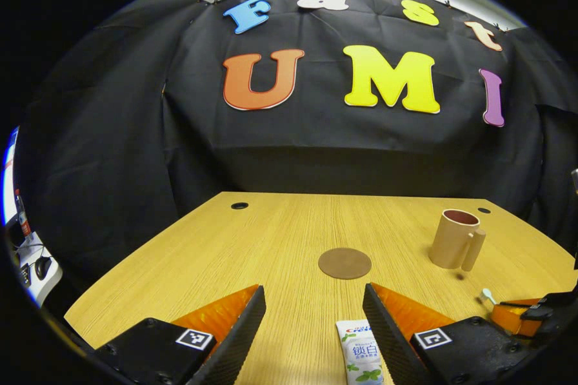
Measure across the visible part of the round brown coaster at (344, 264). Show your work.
True size ≈ 8.6 cm
Edge pixels: (318, 263), (371, 263)
Apparent size = 371 − 318 = 53 px
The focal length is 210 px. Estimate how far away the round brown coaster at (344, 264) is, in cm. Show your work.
Depth = focal length × true size / apparent size = 210 × 8.6 / 53 = 34.1 cm
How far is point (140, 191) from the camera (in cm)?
51.7
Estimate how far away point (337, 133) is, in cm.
61.0
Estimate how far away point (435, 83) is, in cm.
52.3
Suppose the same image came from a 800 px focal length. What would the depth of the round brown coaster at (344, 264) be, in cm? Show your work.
Depth = focal length × true size / apparent size = 800 × 8.6 / 53 = 129.8 cm
